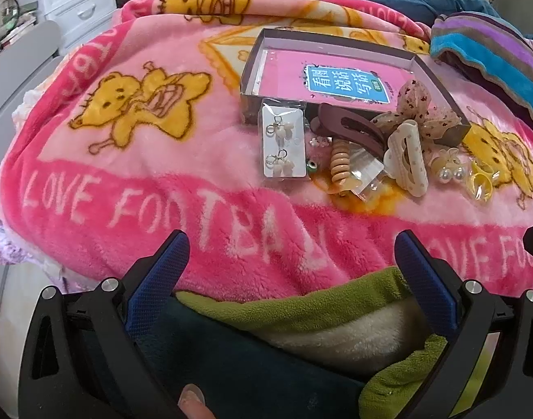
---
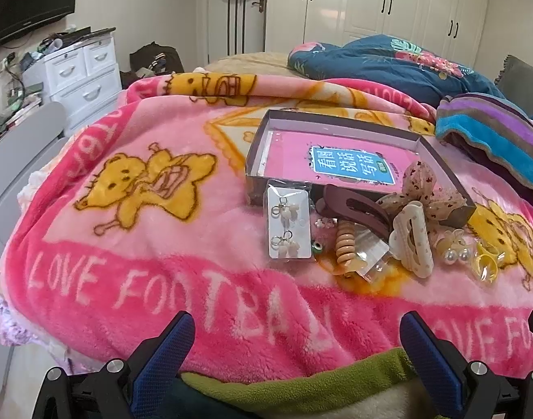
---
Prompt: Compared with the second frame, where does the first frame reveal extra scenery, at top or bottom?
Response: bottom

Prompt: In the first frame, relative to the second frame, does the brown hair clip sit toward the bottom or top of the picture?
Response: top

